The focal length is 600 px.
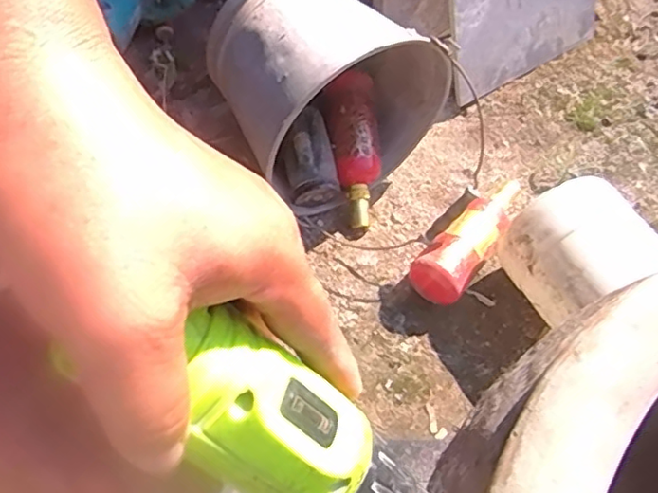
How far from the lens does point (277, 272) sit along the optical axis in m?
0.185

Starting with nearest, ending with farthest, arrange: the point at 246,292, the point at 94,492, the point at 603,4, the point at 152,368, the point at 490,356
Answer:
1. the point at 152,368
2. the point at 246,292
3. the point at 94,492
4. the point at 490,356
5. the point at 603,4

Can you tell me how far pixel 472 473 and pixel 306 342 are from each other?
0.555 ft

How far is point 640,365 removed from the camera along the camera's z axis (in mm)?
311

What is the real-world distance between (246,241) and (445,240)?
0.669 m

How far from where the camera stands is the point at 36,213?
14.4cm

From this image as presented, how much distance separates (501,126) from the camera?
1.030m

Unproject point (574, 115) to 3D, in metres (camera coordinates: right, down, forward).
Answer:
(0.415, -0.223, 1.022)

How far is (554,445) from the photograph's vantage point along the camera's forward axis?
28.7cm

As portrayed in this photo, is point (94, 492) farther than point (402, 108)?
No

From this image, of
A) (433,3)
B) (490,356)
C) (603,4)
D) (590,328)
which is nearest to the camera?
(590,328)

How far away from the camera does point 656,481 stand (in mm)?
627

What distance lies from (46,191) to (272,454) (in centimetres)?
11.1

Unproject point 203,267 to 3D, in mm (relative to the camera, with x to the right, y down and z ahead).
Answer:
(-34, 6, 162)

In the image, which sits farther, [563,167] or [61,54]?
[563,167]

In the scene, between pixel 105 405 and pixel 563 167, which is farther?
pixel 563 167

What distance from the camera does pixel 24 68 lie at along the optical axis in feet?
0.487

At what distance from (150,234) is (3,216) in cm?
3.4

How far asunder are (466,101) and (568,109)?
170 millimetres

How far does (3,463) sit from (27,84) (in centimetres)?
12.9

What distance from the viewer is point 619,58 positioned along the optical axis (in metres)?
1.098

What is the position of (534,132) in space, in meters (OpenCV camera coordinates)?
(0.346, -0.192, 1.016)

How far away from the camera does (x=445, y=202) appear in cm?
95.2
